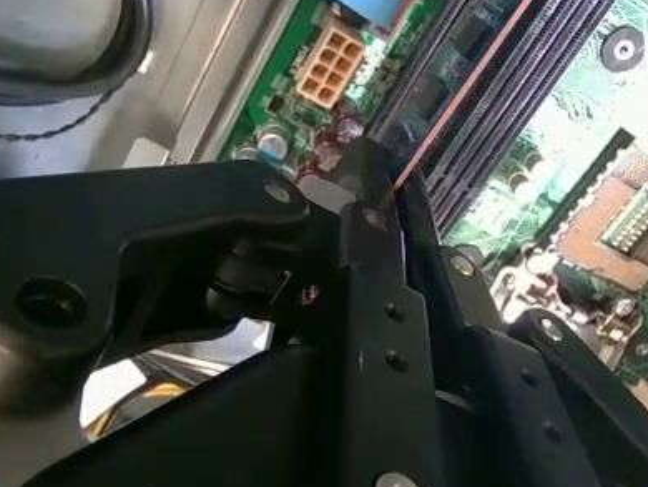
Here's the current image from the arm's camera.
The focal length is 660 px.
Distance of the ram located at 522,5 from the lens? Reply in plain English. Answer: Seen from the camera, the ram located at 522,5 lies at a depth of 5.9 inches.
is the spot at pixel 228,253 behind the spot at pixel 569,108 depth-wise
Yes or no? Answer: No
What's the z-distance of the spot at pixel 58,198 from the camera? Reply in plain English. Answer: The scene depth at the spot at pixel 58,198 is 3.3 inches.
